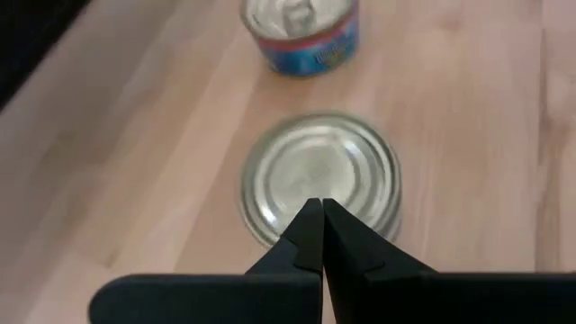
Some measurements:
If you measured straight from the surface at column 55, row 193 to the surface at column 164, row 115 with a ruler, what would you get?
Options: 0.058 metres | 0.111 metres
0.111 metres
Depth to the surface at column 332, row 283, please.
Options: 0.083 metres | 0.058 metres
0.083 metres
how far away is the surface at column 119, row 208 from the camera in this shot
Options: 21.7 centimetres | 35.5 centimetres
21.7 centimetres
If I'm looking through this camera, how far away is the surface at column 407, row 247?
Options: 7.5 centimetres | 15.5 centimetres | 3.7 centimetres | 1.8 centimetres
15.5 centimetres
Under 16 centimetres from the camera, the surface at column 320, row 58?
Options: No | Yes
No
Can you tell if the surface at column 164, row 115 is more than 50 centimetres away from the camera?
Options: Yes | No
No
